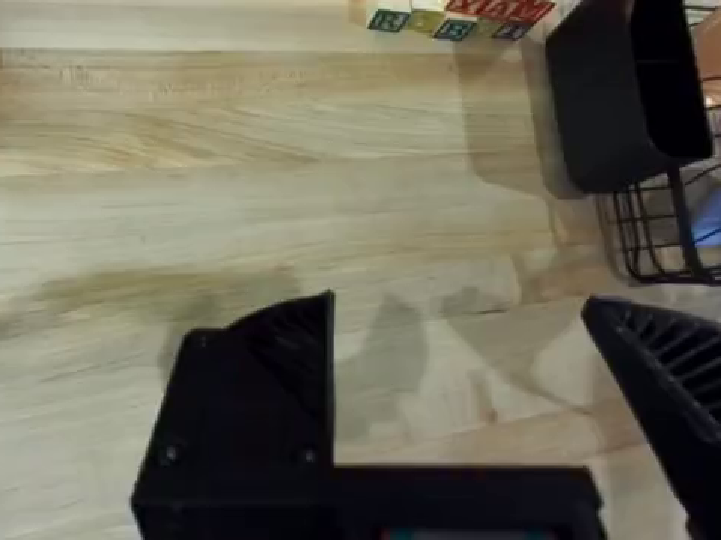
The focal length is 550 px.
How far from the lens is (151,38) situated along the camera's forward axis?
1.334ft

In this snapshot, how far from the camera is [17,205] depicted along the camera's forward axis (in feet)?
1.172

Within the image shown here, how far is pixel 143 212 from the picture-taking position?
0.383 meters

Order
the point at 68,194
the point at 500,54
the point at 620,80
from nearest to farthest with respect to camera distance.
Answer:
1. the point at 68,194
2. the point at 620,80
3. the point at 500,54

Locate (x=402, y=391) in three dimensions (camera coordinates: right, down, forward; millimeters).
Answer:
(33, 95, 427)

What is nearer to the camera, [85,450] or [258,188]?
[85,450]

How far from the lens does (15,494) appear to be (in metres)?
0.331

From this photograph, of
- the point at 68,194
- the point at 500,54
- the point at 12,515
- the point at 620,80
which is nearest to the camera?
the point at 12,515

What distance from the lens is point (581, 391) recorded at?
1.581 ft

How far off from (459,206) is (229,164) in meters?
0.194

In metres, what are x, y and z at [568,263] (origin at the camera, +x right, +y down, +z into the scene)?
(0.185, -0.005, 0.498)

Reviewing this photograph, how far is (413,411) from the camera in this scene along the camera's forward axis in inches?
16.83

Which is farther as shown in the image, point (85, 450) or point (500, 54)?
point (500, 54)

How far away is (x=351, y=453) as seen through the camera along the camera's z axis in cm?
40.6

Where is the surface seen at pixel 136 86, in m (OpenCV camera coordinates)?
(-0.165, -0.135, 0.397)

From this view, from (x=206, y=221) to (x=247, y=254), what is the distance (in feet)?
0.124

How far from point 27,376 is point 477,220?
35.8 cm

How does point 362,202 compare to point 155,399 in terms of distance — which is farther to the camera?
point 362,202

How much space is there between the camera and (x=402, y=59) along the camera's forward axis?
1.559 feet

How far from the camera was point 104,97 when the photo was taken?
38.8 centimetres

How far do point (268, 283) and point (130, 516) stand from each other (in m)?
0.180

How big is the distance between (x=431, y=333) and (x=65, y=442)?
0.273m

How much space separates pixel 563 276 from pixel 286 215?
0.253 meters
